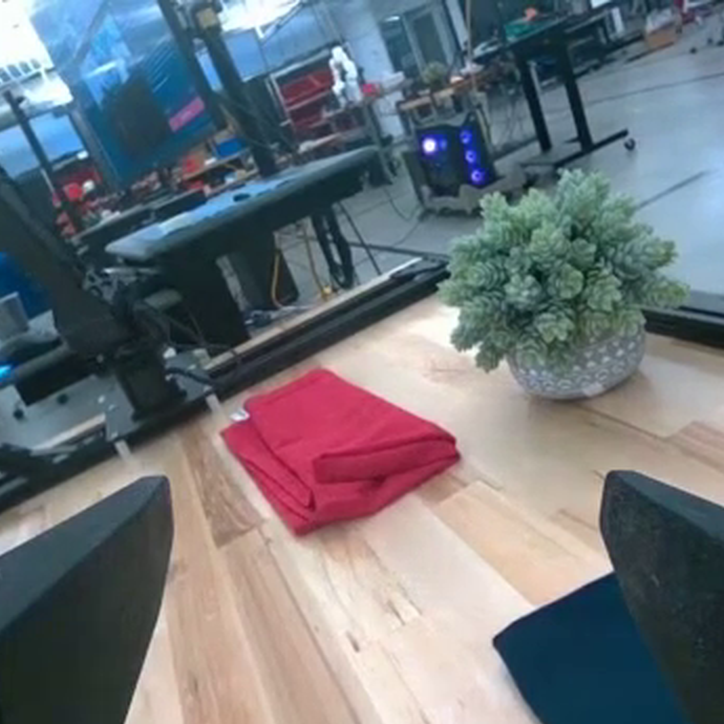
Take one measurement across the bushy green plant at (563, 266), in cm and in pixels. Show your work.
True span ≈ 13.2 cm
Edge pixels: (447, 303), (657, 238)
Span in pixels = √((657 − 447)² + (303 − 238)²) = 220 px
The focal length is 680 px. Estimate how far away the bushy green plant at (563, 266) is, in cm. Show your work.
Depth = focal length × true span ÷ span in pixels = 680 × 13.2 ÷ 220 = 40.8 cm
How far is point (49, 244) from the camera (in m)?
0.62
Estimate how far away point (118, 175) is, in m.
1.45
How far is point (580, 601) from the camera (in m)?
0.30
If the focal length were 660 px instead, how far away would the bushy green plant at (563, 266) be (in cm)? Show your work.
Depth = focal length × true span ÷ span in pixels = 660 × 13.2 ÷ 220 = 39.6 cm
